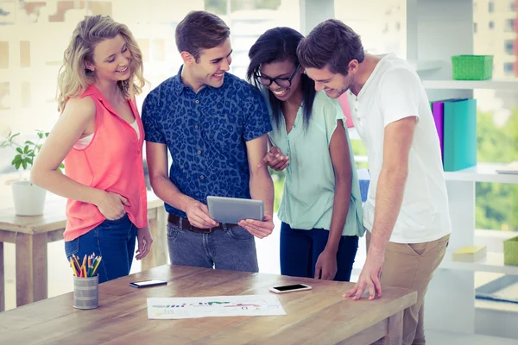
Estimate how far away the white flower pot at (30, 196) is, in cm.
398.6
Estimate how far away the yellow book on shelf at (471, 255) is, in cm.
382.8
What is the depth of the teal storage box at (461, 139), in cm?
382.0
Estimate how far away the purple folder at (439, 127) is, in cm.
375.0
